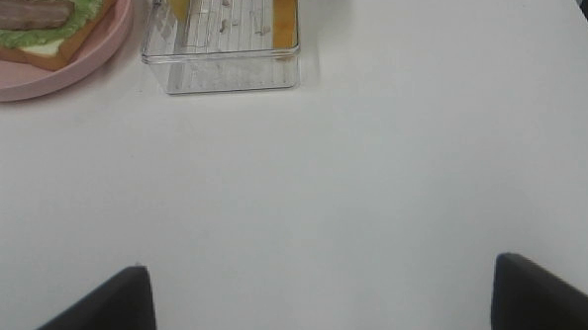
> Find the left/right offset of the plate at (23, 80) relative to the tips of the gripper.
25.7cm left
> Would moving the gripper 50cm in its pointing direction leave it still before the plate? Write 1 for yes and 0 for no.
0
